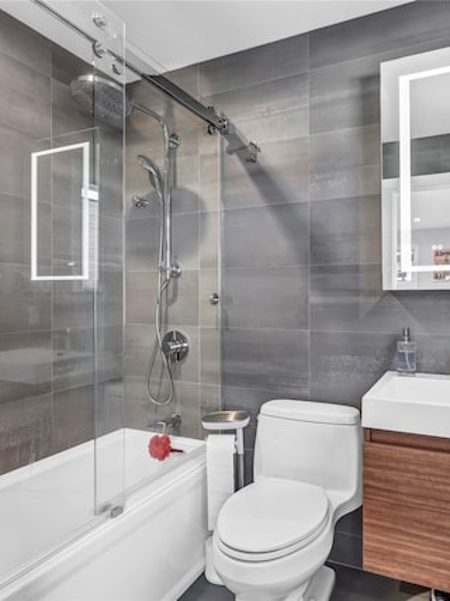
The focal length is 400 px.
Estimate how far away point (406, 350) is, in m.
1.654
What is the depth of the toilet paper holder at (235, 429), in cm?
187.0
